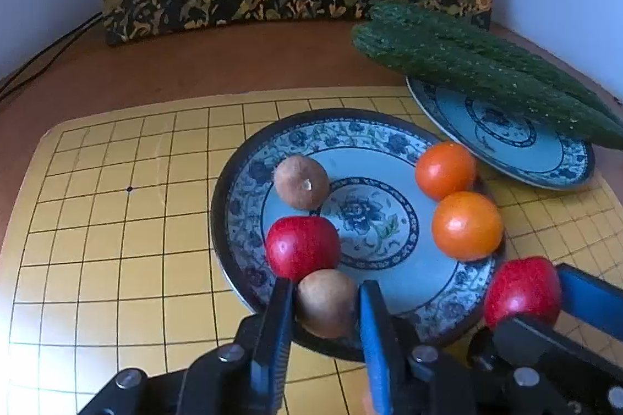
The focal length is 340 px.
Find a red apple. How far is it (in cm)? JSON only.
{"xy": [301, 244], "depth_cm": 12.6}
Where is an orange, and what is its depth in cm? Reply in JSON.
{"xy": [466, 222], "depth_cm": 13.9}
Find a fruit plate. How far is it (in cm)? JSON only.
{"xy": [534, 155], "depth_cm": 21.9}
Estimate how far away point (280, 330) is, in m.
0.088
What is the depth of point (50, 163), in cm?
17.4
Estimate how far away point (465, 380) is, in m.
0.066
